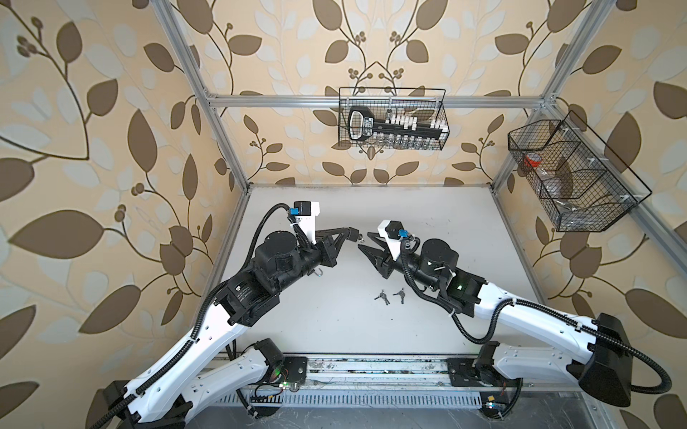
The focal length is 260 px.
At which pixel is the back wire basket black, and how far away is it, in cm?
(370, 118), 84.0 cm
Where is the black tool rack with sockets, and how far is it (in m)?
(395, 131), 0.866 m
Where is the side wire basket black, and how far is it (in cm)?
(582, 186), 74.3 cm
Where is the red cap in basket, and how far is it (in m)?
(534, 159), 0.893 m
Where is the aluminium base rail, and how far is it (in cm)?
(355, 372), 76.1 cm
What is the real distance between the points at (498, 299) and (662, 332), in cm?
43.1
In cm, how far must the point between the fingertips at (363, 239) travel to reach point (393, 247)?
9.2
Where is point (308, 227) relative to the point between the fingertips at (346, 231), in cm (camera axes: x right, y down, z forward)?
-7.7, -1.3, -8.0
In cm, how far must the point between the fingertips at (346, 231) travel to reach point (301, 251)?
14.5
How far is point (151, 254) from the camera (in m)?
0.72
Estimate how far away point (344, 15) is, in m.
0.76
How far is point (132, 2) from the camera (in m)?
0.66
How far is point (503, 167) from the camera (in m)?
1.17
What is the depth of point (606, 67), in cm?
72.5
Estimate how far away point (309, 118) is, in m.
1.00
